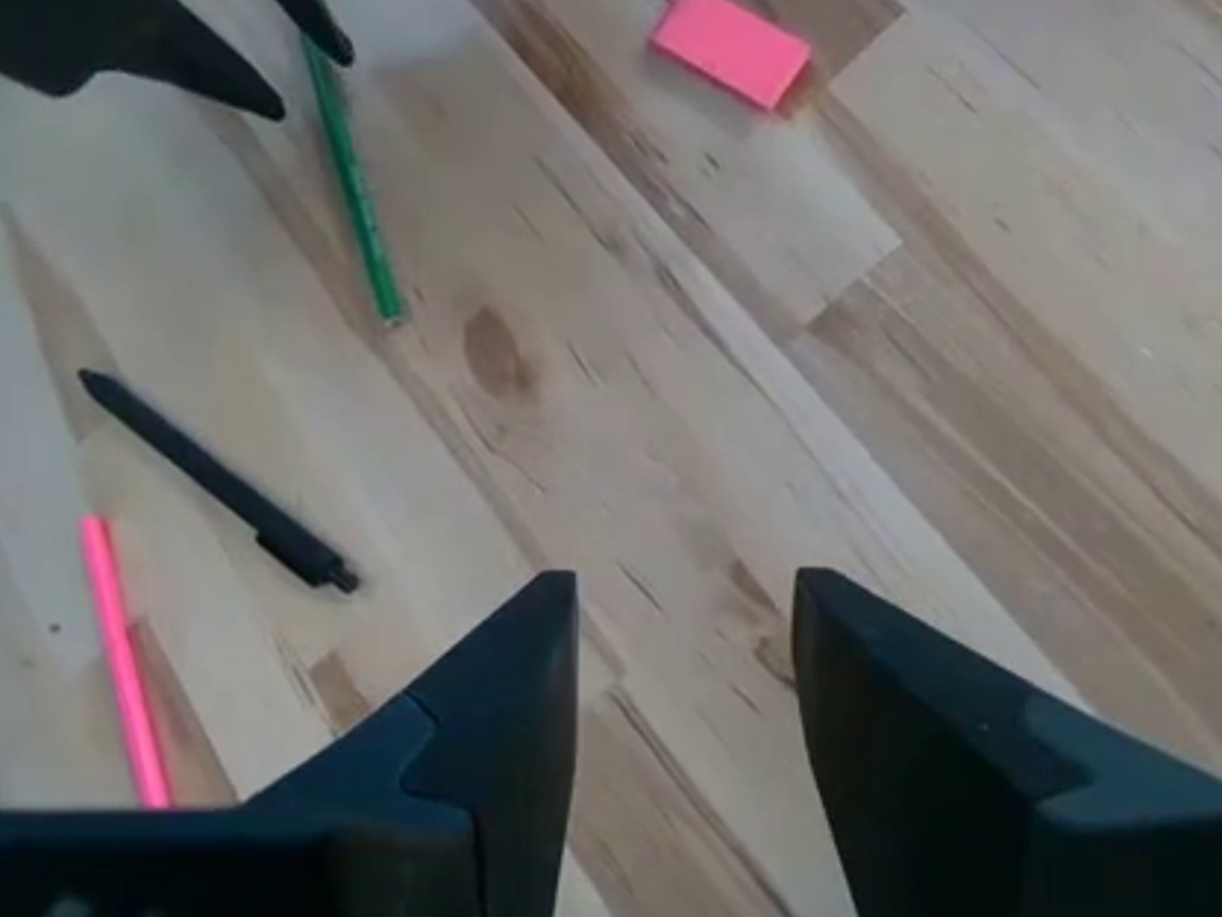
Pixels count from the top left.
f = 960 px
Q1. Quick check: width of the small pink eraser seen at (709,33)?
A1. 2.2 cm.

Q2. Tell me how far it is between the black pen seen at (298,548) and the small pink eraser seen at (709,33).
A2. 20.1 cm.

